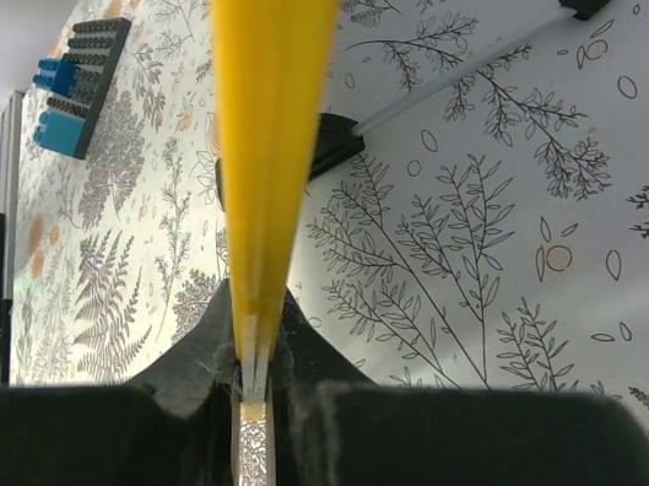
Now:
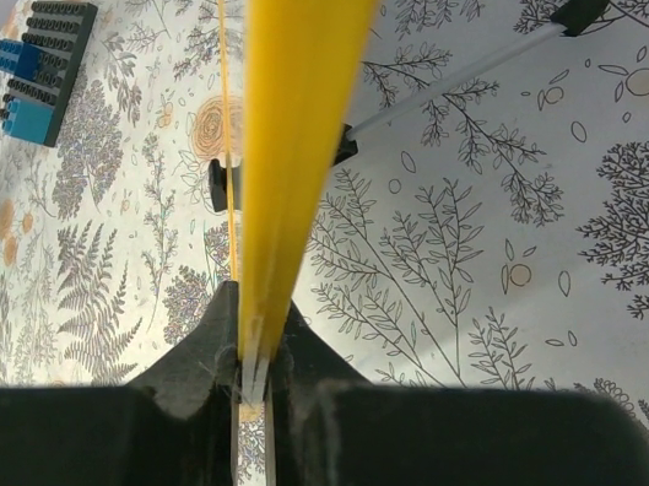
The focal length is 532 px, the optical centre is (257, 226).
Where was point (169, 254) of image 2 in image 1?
[181, 258]
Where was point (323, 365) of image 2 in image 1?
on the gripper
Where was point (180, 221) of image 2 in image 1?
[194, 223]
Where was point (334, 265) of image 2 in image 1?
[347, 259]
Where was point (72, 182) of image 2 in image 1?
[97, 192]
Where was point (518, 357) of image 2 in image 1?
[557, 357]
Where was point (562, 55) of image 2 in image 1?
[605, 5]
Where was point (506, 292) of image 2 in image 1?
[541, 280]
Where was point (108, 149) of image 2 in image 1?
[131, 156]
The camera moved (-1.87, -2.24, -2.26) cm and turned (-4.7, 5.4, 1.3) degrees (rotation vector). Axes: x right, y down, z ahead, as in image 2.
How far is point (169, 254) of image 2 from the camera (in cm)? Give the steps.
In image 1: (181, 258)
Lens distortion: small
Without the rotation = (181, 258) rotated by (4.7, -5.4, -1.3) degrees = (129, 217)
Parallax in x = 129 − 169 = -40 px
Pixels from centre = 129 − 257 = -128 px
Depth = (focal length × move right − pixels from centre × move ahead) / parallax = (532 × (-1.87) − (-128) × (-2.26)) / (-40) = (-994.84 − 289.28) / (-40) = -1284.12 / (-40) = 32.1 cm
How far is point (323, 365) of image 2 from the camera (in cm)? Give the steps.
In image 1: it moves with the camera, so can't triangulate
Estimated depth ≈ 8.6 cm
